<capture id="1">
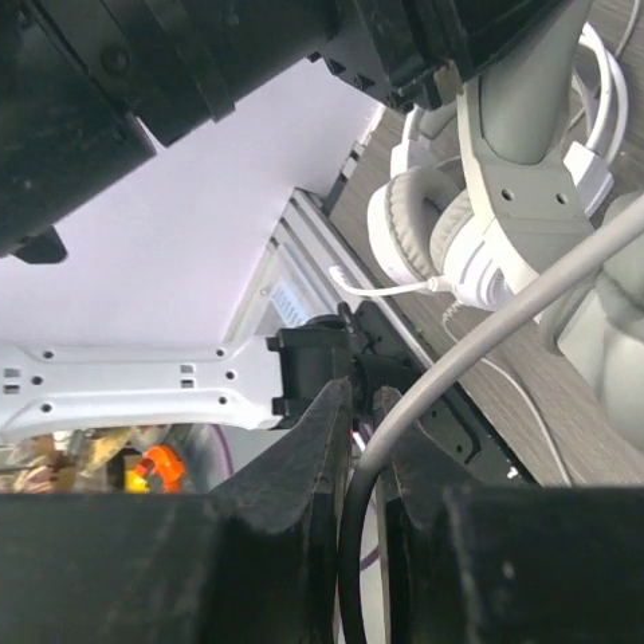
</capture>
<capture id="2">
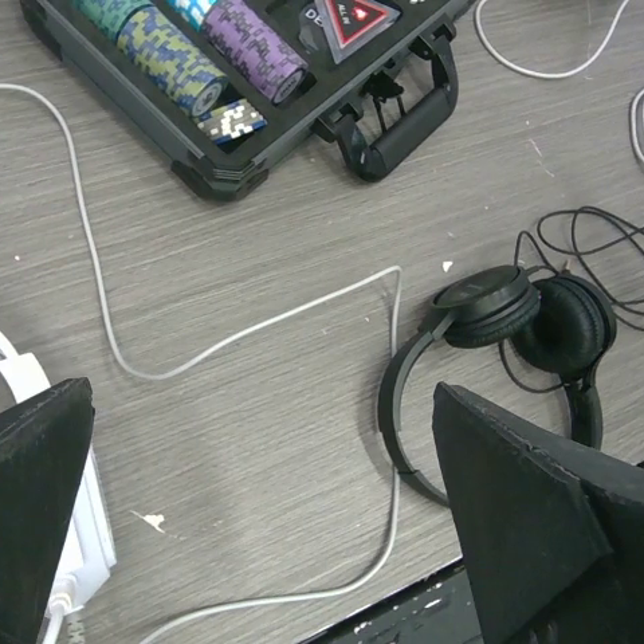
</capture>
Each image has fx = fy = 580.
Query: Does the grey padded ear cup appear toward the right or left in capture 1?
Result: right
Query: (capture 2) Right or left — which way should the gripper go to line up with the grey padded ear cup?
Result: right
